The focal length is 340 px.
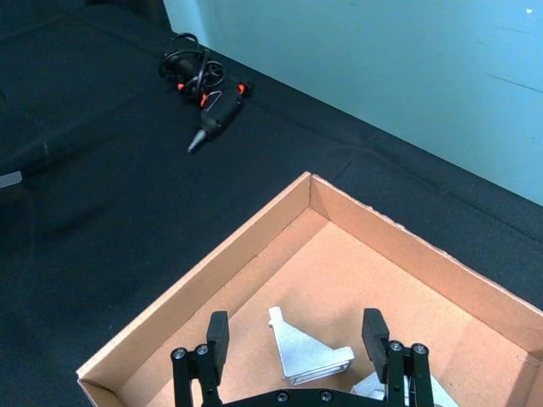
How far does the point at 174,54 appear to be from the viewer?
37.1 cm

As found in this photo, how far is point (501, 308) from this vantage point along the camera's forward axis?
0.684ft

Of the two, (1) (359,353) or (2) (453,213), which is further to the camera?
(2) (453,213)

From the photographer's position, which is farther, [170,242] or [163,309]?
[170,242]

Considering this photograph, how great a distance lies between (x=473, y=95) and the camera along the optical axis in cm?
52.5

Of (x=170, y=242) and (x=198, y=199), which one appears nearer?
(x=170, y=242)

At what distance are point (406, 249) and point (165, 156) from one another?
0.240 metres

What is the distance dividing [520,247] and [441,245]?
0.201 feet

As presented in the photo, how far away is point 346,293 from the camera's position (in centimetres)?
24.1

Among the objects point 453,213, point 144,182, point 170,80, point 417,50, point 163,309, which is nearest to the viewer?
point 163,309

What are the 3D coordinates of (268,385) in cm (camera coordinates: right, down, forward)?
(-0.2, 11.2, 20.6)

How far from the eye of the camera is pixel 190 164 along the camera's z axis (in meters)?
0.330

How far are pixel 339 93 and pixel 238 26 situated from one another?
0.318 m

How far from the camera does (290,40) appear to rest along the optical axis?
72.7 centimetres

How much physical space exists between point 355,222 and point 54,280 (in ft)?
0.778

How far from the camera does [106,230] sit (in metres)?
0.284

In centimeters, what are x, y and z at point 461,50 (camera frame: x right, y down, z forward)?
(28.7, -23.3, 49.9)

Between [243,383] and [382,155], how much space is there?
236 mm

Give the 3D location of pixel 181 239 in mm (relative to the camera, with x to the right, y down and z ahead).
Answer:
(-74, 29, 277)

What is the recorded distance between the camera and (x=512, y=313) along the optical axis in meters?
0.204

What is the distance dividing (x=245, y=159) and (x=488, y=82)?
16.38 inches

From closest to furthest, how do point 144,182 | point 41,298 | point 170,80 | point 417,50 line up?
point 41,298 → point 144,182 → point 170,80 → point 417,50

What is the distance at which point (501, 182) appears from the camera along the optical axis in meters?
0.585
